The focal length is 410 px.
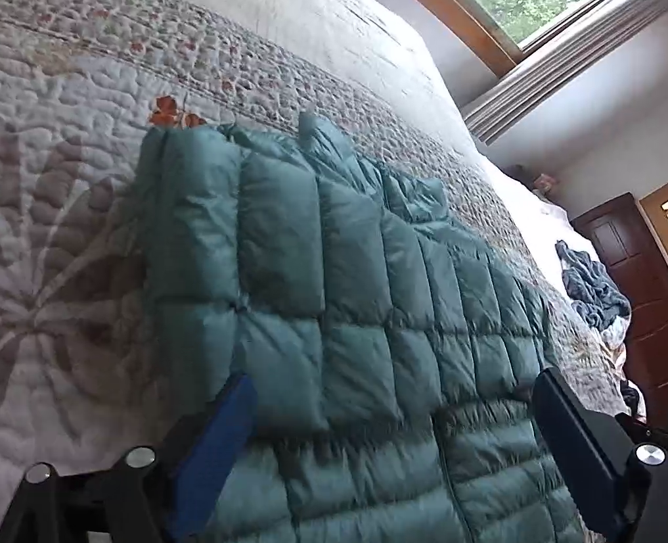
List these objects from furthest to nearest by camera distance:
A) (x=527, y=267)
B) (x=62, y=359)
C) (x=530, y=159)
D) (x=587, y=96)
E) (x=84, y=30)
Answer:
(x=530, y=159) > (x=587, y=96) > (x=527, y=267) > (x=84, y=30) > (x=62, y=359)

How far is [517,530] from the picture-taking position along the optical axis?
0.270 meters

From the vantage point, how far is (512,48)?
1.949 m

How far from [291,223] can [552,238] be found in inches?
84.84

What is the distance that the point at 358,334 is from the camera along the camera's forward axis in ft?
0.846

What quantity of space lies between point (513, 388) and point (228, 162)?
0.328 meters

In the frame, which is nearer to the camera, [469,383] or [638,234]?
[469,383]

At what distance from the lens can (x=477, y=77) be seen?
2.046 m

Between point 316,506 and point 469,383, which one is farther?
point 469,383

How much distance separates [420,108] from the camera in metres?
0.674

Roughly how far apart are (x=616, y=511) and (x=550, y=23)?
260.2cm

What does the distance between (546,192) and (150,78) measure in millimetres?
2870

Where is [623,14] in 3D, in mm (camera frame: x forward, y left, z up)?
(1433, -1512, 1423)

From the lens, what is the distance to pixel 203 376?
18.7 centimetres

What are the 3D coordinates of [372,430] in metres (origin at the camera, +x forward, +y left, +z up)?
(0.243, -0.022, -0.102)

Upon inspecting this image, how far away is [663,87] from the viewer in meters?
1.972

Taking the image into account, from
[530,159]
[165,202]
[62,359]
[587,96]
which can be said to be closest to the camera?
[62,359]

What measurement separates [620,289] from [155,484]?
2.781 meters

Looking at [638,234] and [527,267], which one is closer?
[527,267]

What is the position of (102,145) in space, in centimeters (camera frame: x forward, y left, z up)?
(24.8, 17.1, 8.8)

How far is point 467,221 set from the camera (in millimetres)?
564

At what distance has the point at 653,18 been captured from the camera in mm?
1384

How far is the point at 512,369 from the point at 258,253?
0.278 m
